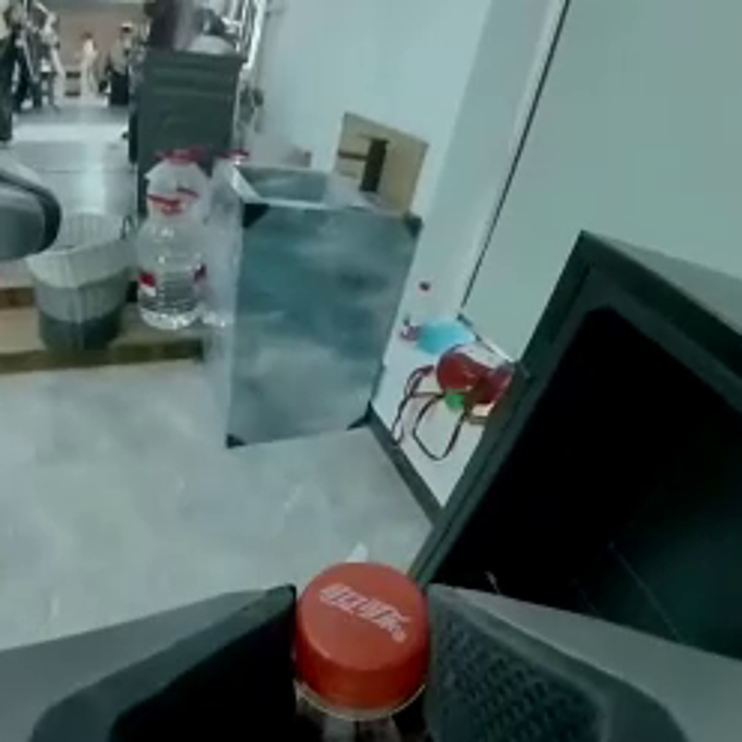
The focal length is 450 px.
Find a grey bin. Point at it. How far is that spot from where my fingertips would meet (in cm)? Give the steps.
Where the fingertips would meet: pixel (340, 586), depth ≈ 10.7 cm
Grey bin: pixel (312, 258), depth ≈ 117.4 cm
Ahead = object depth - fingertip depth = 117.4 - 10.7 = 106.7 cm
Right of the fingertips ≈ -14.1 cm
Down from the fingertips ≈ -35.8 cm
Distance = sqrt(ahead^2 + right^2 + down^2) = sqrt(106.7^2 + (-14.1)^2 + (-35.8)^2) = 113.4 cm
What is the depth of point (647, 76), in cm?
83.5
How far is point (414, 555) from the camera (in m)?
1.28
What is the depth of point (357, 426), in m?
1.67
